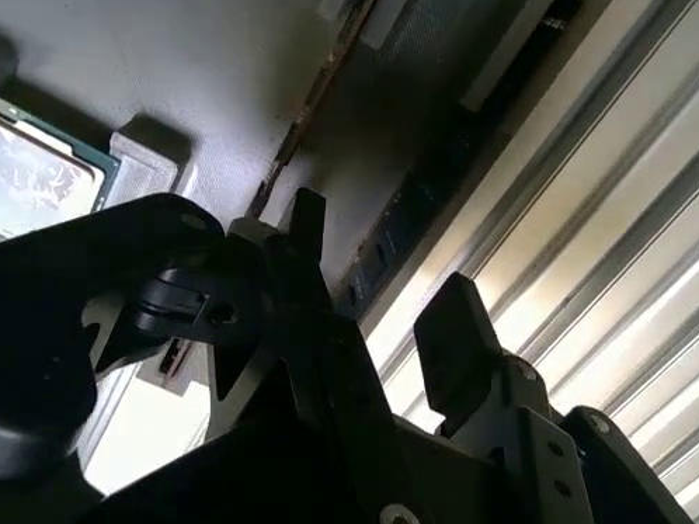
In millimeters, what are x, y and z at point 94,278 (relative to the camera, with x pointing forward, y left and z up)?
(84, 38, -3)

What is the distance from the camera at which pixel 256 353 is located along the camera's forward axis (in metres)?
0.10

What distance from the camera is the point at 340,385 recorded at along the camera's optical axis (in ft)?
0.27

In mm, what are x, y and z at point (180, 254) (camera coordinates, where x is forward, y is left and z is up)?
(97, 30, 1)

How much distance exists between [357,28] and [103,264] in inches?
3.06

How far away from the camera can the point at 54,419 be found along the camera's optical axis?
0.204 ft

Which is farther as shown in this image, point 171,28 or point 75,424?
point 171,28

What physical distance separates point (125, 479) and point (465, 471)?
7.08 inches

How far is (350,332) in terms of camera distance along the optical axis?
9.6 centimetres

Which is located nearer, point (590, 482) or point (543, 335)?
point (590, 482)

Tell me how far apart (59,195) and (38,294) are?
0.08m

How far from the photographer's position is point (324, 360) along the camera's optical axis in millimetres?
86

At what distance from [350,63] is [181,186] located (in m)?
0.06

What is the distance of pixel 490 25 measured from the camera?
13.5cm

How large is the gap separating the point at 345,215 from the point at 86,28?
0.260ft

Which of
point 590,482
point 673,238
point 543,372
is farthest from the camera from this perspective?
point 543,372

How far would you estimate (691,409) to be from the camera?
0.657ft

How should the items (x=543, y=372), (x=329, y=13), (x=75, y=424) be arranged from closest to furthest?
(x=75, y=424), (x=329, y=13), (x=543, y=372)

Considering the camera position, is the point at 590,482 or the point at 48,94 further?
the point at 48,94

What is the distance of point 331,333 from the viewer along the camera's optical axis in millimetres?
94

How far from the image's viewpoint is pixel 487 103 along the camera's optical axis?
124mm

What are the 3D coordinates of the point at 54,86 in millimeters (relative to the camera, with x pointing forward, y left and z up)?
(142, 75, 44)

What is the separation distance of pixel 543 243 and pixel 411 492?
120 millimetres
